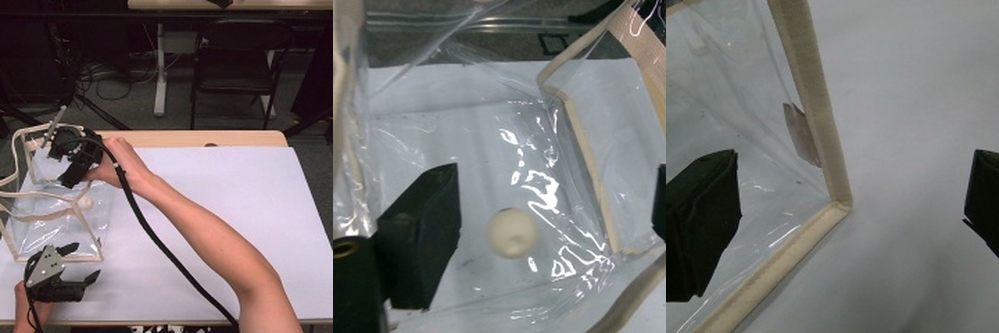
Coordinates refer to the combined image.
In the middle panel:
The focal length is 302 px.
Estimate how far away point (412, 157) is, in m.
0.310
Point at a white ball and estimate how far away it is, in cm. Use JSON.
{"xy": [512, 233], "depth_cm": 30.6}
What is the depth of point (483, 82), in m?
0.355
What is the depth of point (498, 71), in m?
0.365
